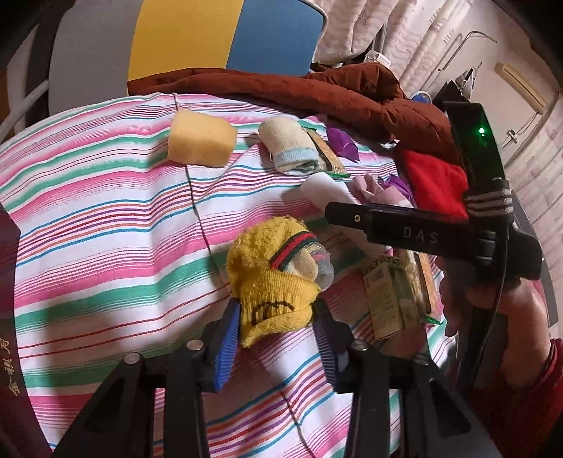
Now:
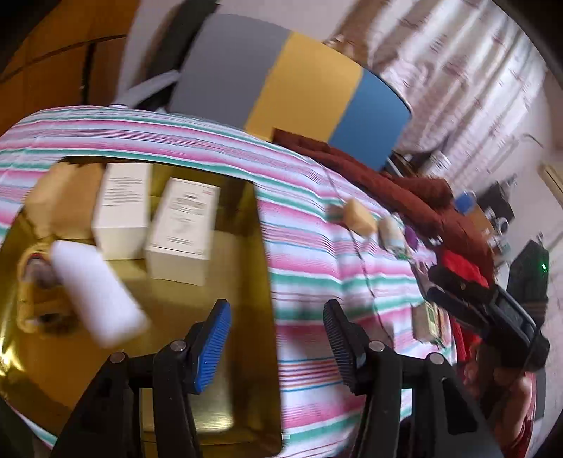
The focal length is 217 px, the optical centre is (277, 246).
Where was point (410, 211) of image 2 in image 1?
[330, 107]
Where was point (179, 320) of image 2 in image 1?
out of view
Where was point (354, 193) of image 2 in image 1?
[225, 107]
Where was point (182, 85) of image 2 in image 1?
[54, 90]
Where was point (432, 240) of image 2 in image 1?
[384, 144]
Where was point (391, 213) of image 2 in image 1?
[302, 118]
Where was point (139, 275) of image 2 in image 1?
out of view
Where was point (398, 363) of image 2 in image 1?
on the gripper
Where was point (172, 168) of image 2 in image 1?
out of view
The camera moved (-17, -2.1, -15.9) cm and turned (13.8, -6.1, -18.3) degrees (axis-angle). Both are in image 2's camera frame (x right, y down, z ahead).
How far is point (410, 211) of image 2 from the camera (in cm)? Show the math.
Same point in image 1: (330, 107)
Lens distortion: too large to triangulate
Depth by eye ≈ 49.2 cm
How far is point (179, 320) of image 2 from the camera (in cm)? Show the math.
Same point in image 1: out of view, so can't triangulate
Depth by eye ≈ 17.2 cm
